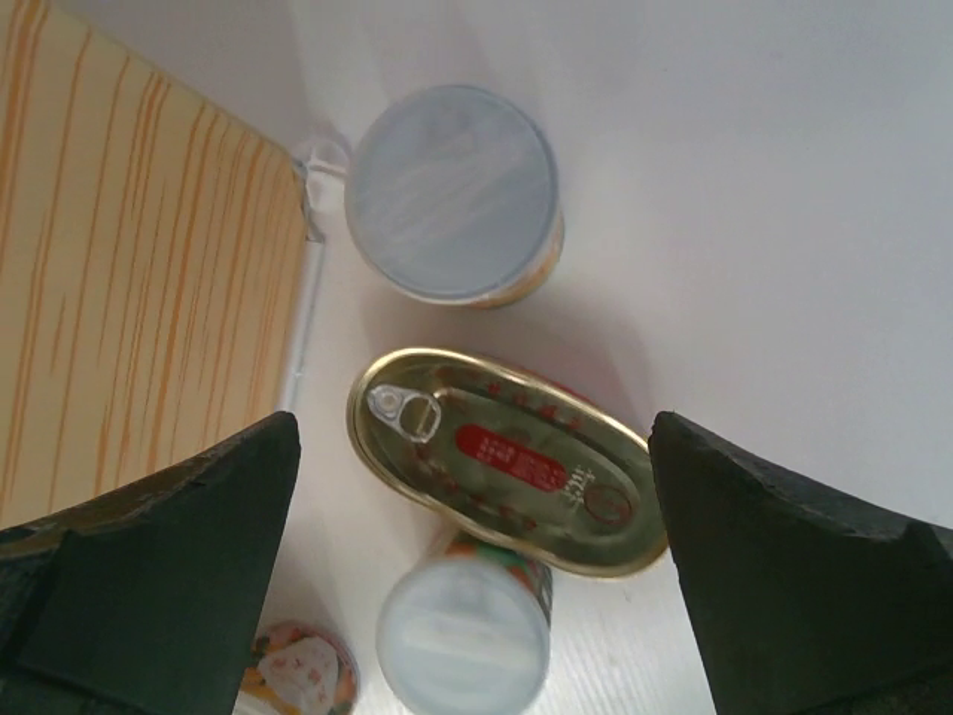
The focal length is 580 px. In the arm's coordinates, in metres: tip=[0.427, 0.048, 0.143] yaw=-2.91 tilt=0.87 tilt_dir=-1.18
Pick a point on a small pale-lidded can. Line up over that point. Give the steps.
Small pale-lidded can: at (451, 192)
Spot straight below the gripper: (514, 388)
Error right in the image ≈ -0.017 m
Error up in the image ≈ 0.071 m
Image right, in the arm's axes = (cos(yaw), sin(yaw)) = (cos(-2.91), sin(-2.91)) = (-0.973, -0.230)
Image up, in the arm's axes = (-sin(yaw), cos(yaw)) = (0.230, -0.973)
Move = error right × image right + error up × image up = -0.017 × (-0.973, -0.230) + 0.071 × (0.230, -0.973) = (0.033, -0.065) m
Target = tip + move = (0.427, 0.048) + (0.033, -0.065) = (0.460, -0.017) m
Distance to move = √(0.033² + (-0.065)²) = 0.073 m
Already lined up (within 0.02 m)? 0.073 ≥ 0.02, so no
